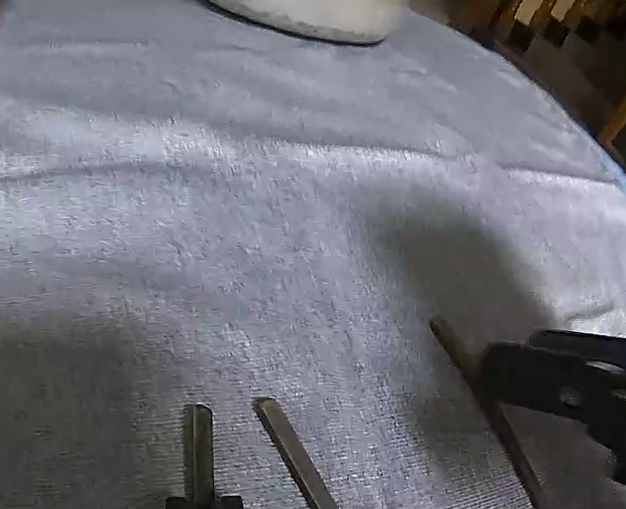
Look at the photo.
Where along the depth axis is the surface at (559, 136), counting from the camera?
16.7 in.
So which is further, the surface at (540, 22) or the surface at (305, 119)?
The more distant is the surface at (540, 22).
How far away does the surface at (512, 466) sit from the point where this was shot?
That's 6.6 in.
